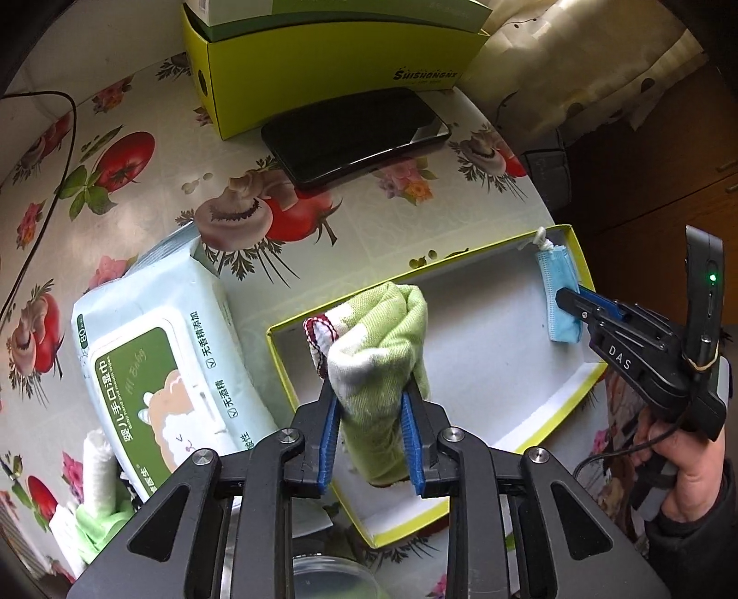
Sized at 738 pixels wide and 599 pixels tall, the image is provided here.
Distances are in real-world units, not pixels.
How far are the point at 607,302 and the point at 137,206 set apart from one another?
387 mm

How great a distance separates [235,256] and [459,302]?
16.2 centimetres

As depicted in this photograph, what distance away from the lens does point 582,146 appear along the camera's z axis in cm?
53.2

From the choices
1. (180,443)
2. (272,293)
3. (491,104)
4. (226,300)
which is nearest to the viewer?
(180,443)

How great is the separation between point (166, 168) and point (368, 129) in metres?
0.17

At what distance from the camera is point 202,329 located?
4.21 inches

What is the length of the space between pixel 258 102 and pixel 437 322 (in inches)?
8.56

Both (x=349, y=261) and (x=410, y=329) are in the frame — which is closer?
(x=410, y=329)

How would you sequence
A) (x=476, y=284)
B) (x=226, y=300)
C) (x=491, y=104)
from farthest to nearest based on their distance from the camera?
(x=491, y=104)
(x=476, y=284)
(x=226, y=300)

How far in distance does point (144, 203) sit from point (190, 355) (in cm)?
15.2

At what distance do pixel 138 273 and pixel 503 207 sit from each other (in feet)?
0.96

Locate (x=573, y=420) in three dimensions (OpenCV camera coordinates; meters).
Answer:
(0.227, 0.123, 0.233)

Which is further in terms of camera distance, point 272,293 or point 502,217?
point 502,217

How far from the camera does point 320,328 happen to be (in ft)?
0.36

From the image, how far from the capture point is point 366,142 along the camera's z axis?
202mm

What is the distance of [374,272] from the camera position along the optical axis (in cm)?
19.5

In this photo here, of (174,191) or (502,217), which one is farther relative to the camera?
(502,217)

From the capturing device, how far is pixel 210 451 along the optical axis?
0.07 meters

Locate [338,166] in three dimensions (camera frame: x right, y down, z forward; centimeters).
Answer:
(-2.2, -10.7, 19.2)

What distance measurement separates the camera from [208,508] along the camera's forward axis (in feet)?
0.16

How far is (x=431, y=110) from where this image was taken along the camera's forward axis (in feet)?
0.75

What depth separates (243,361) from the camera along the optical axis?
125 millimetres

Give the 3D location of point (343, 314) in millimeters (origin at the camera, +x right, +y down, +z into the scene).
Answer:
(-9, 2, 107)
